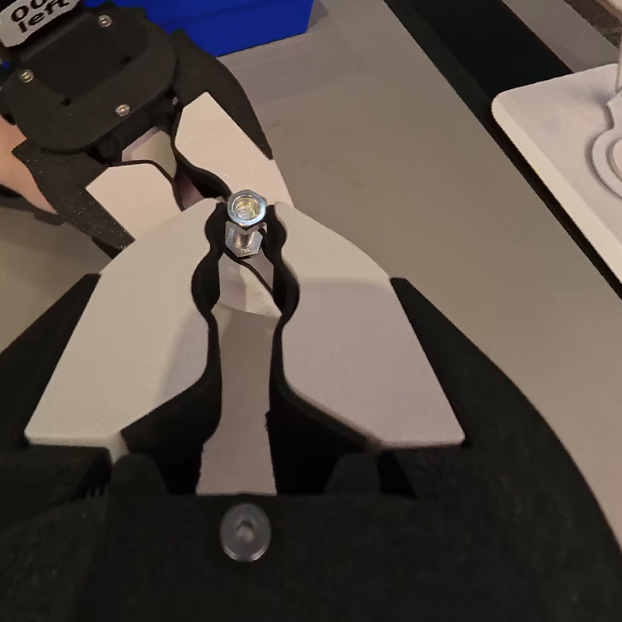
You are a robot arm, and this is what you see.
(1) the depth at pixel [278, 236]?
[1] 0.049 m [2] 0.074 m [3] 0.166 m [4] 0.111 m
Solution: 4
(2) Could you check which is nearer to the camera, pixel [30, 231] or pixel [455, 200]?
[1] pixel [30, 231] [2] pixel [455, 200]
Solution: 1
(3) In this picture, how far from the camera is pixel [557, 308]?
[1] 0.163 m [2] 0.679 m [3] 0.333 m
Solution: 3
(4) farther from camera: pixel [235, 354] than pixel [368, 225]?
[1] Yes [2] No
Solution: 2
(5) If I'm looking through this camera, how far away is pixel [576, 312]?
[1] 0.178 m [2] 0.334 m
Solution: 2
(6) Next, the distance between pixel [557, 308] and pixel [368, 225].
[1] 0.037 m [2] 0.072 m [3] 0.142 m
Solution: 3
